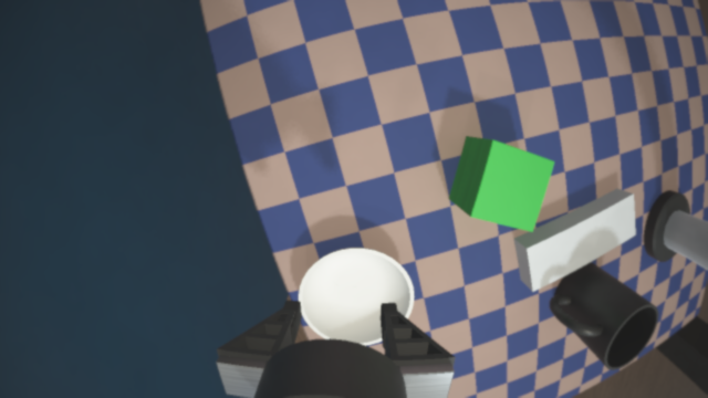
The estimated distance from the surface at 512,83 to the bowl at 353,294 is 9 in.
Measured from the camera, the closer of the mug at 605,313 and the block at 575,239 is the mug.
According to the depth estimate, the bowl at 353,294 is 11 in from the camera.
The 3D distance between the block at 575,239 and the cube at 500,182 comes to 5 in.
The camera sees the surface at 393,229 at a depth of 11 in.
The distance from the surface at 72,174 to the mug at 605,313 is 23 in.
